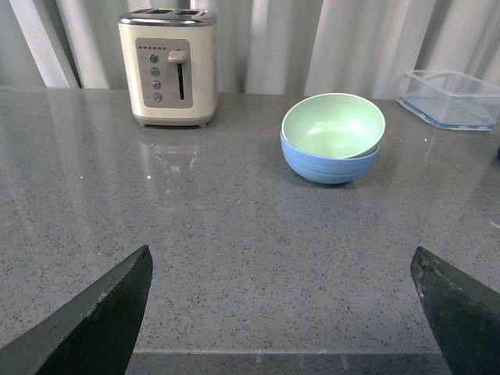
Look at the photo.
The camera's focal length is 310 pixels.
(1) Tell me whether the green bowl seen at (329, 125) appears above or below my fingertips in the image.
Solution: above
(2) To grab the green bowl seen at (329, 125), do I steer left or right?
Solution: right
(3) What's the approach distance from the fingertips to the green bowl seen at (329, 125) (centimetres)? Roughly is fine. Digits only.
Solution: 37
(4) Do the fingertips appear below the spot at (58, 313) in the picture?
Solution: no
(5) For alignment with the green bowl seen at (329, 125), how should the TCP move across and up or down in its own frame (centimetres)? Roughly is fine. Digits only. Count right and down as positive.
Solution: [11, 8]
